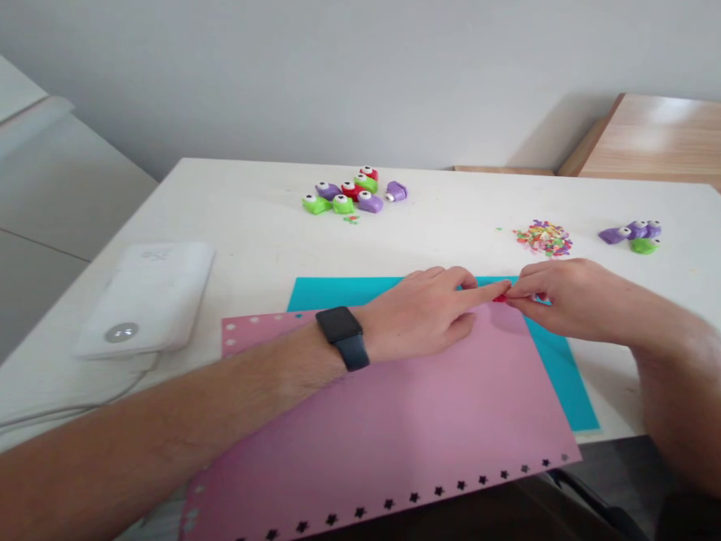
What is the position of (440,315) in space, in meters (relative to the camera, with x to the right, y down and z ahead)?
(0.064, 0.050, 0.200)

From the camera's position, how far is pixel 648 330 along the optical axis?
11.9cm

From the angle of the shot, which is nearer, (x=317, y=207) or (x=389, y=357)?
(x=389, y=357)

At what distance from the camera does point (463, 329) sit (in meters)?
0.232

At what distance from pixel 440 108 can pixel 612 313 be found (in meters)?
1.003

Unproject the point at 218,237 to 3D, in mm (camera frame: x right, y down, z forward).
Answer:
(-161, -52, 380)

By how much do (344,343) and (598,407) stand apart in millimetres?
257

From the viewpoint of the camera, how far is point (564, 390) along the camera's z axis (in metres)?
0.201

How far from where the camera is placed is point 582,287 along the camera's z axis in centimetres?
14.7

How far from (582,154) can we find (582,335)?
901mm

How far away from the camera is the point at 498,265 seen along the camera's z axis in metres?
0.296

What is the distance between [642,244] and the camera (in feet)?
0.860

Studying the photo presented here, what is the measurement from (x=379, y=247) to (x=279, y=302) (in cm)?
13.9

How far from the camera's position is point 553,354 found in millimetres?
220

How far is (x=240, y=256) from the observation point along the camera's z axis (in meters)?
0.359

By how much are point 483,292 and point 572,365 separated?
14.7 centimetres

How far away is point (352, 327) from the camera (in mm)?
195

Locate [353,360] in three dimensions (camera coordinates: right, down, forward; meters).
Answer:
(-0.004, 0.086, 0.194)

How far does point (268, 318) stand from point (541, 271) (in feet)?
0.880
